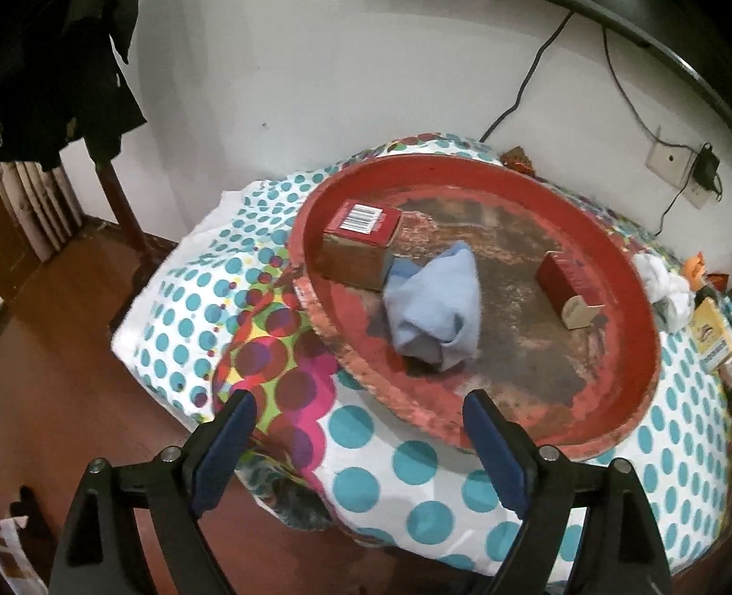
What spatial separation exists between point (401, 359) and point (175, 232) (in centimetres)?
117.0

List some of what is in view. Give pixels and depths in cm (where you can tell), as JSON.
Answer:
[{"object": "red barcode box", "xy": [364, 240], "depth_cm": 18.0}, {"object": "small red box", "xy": [568, 288], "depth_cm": 19.1}, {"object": "wooden floor", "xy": [66, 352]}, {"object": "round red tray", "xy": [632, 271]}]

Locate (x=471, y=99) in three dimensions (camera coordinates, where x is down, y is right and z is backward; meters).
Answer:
(-0.320, 0.170, -0.370)

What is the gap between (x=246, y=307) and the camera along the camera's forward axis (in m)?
0.342

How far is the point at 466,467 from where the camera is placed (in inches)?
5.18

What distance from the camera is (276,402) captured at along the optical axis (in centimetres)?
15.3

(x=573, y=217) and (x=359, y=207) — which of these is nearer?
(x=359, y=207)

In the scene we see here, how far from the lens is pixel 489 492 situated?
4.76 inches

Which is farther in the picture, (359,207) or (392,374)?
(359,207)

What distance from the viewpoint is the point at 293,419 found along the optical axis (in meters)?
0.148

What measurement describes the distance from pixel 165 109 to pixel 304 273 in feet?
2.822

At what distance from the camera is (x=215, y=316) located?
0.331m

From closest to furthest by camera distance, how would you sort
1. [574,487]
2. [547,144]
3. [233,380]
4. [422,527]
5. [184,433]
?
[574,487] → [422,527] → [233,380] → [547,144] → [184,433]

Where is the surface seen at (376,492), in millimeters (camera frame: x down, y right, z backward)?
(97, 6, -123)

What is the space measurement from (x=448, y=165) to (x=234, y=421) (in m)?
0.335

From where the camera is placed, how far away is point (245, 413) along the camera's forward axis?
9.3 centimetres

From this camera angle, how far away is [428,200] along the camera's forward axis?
30.3cm

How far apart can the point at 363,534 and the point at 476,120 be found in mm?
531
